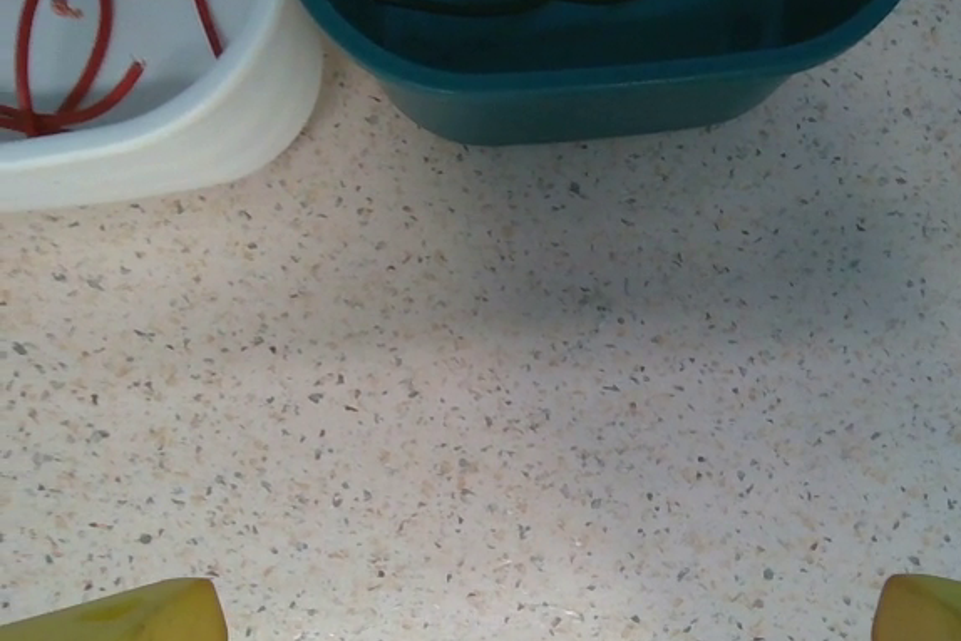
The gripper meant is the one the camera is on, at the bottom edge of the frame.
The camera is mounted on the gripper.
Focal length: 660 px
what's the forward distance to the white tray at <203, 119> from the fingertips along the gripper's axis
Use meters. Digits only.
0.095
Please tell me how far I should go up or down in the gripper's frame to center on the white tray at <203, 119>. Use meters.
0.057 up
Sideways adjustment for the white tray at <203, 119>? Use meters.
0.081 left
